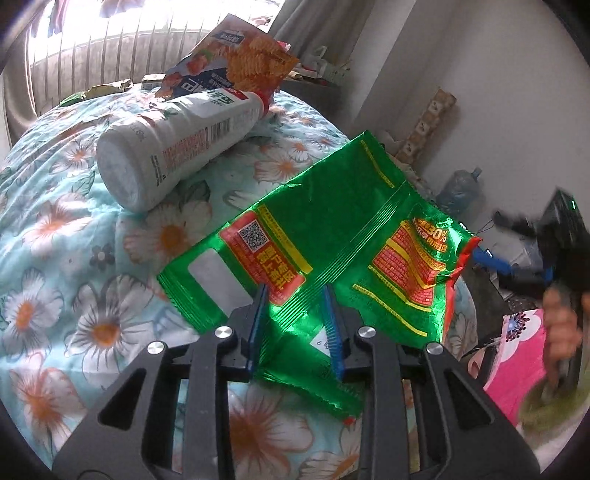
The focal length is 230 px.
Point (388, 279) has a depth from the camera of 16 cm.
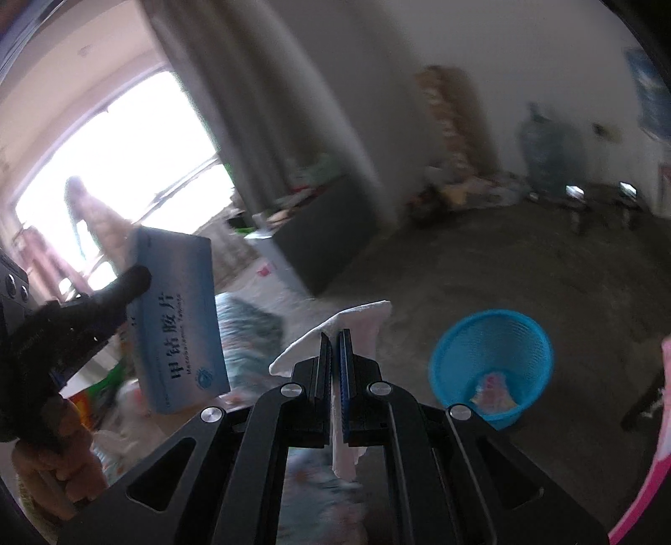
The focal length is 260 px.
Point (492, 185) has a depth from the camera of 111 cm.
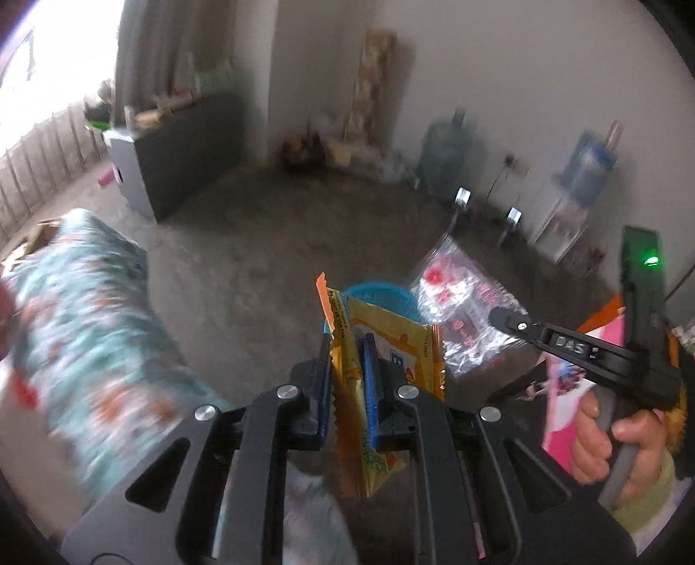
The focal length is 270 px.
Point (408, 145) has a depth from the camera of 150 cm.
